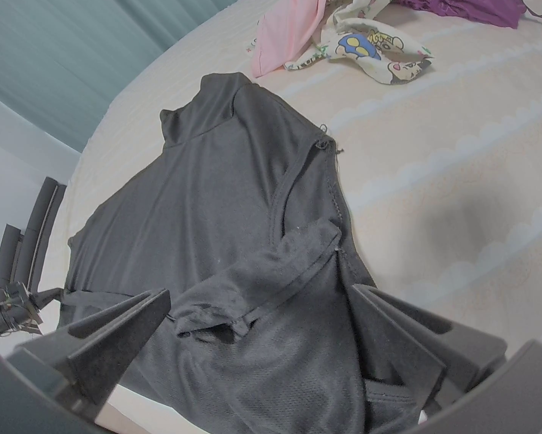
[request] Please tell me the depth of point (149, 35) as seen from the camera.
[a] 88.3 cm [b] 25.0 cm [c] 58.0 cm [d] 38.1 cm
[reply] a
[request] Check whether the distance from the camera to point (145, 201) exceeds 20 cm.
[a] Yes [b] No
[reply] a
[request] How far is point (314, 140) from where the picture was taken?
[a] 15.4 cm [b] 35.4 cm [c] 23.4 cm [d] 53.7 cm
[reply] a
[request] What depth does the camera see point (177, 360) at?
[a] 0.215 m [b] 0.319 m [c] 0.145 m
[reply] c
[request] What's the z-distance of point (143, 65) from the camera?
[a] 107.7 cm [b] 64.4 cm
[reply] a
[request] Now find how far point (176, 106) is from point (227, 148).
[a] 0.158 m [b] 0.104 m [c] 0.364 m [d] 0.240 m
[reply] d
